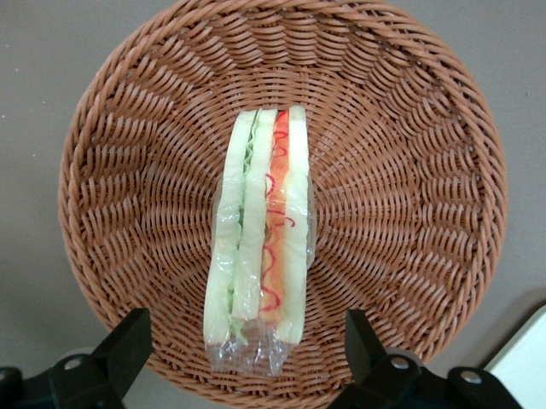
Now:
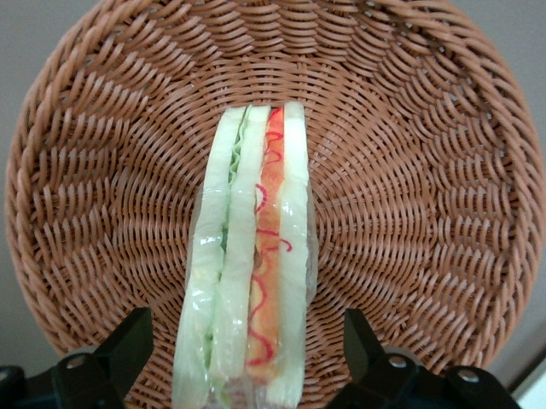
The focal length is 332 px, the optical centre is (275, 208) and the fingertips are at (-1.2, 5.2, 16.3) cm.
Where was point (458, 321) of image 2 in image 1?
[438, 292]
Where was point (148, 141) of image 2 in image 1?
[173, 140]
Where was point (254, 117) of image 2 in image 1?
[264, 118]
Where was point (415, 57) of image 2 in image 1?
[398, 68]
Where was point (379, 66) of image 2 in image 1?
[369, 75]
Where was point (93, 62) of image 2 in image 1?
[132, 75]
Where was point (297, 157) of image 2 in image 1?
[299, 152]
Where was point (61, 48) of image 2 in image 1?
[108, 64]
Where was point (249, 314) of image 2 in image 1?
[262, 273]
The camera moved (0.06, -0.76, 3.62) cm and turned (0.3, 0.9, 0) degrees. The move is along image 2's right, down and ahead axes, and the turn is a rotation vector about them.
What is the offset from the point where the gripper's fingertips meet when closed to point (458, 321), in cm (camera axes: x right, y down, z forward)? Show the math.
Same point in image 1: (438, 292)
Lens distortion: small
With the camera's turn undone = (438, 292) rotated by (-0.3, -0.9, 0) degrees = (432, 293)
Shift in y = 293 - 321 = -28 px
Pixels from centre = 293 - 208 = 85 px
Depth = (focal length * move down - pixels from centre * move ahead) / shift = (332 * (-0.76) - 85 * 3.62) / (-28) = (-252.32 - 307.7) / (-28) = -560.02 / (-28) = 20.0 cm
Right of the camera = (x - centre x) * depth / focal length = (458 - 275) * 20.0 / 332 = 11.0 cm
Down from the camera = (y - centre y) * depth / focal length = (321 - 208) * 20.0 / 332 = 6.8 cm
Offset = (right, down, depth) - fingertips = (11.0, 6.8, 20.0) - (-1.2, 5.2, 16.3) = (12.2, 1.6, 3.7) cm
Between the fingers? no
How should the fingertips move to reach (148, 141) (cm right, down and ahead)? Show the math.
Same point in image 1: (173, 140)
Lens distortion: small
With the camera's turn undone = (173, 140) rotated by (-0.3, -0.9, 0) degrees = (167, 141)
Shift in x = 167 - 148 = 19 px
Pixels from centre = 167 - 275 = -108 px
Depth = (focal length * move right - pixels from centre * move ahead) / shift = (332 * 0.06 - (-108) * 3.62) / 19 = (19.92 - (-390.96)) / 19 = 410.88 / 19 = 21.6 cm
Right of the camera = (x - centre x) * depth / focal length = (148 - 275) * 21.6 / 332 = -8.3 cm
Down from the camera = (y - centre y) * depth / focal length = (141 - 208) * 21.6 / 332 = -4.4 cm
Offset = (right, down, depth) - fingertips = (-8.3, -4.4, 21.6) - (-1.2, 5.2, 16.3) = (-7.1, -9.6, 5.3) cm
Between the fingers? no
